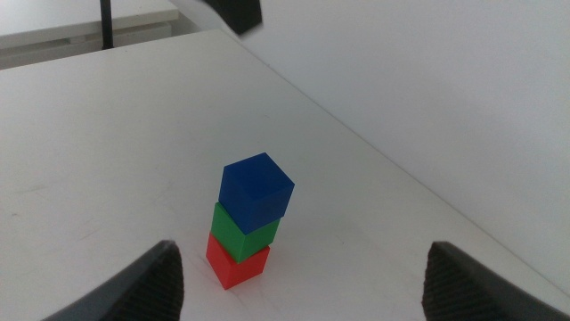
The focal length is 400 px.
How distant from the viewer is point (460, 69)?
562 millimetres

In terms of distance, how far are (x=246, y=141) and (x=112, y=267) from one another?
268 millimetres

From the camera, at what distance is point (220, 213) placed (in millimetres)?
411

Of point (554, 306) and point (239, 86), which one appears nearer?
point (554, 306)

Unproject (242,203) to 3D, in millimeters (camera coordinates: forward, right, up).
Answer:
(372, -39, -41)

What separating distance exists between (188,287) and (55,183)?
21.8 centimetres

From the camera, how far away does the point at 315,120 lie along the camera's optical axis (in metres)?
0.717

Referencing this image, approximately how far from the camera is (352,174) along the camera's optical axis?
63.6cm

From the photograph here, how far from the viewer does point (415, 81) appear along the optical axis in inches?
24.33

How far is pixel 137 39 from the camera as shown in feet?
2.943

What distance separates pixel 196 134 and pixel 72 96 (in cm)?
19.7

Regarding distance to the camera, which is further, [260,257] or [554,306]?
[554,306]

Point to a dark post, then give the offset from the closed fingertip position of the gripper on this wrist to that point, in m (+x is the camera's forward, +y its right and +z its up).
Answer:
(108, 21), offset (0.646, -0.341, 0.292)

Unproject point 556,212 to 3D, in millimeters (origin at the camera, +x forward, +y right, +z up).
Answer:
(541, 363, -71)

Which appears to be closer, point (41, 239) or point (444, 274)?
point (444, 274)

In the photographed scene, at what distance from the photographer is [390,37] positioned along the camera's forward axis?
2.038 ft

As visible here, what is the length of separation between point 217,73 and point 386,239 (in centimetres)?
42.1

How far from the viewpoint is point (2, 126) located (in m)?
0.549
